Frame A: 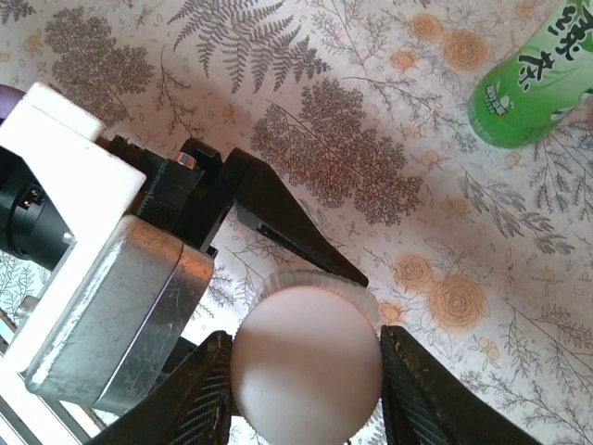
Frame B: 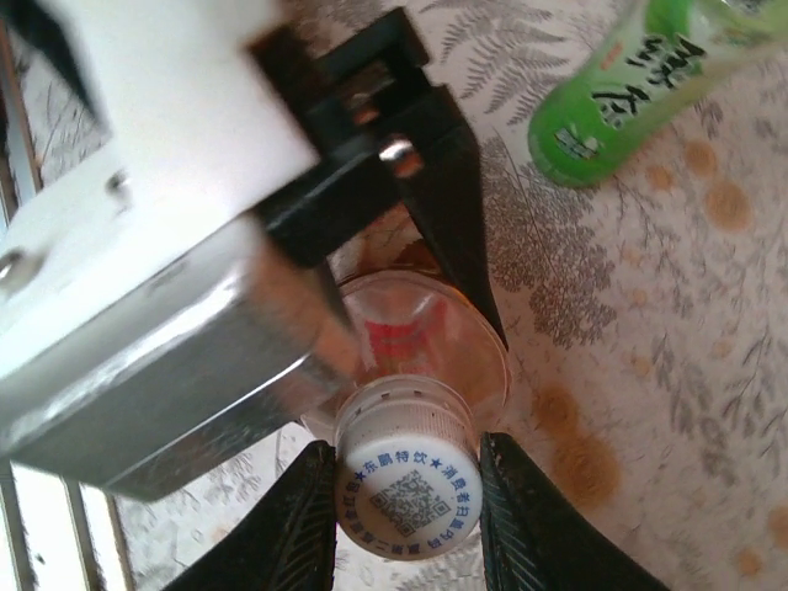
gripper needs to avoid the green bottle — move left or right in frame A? Left
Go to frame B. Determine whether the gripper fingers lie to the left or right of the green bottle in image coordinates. Left
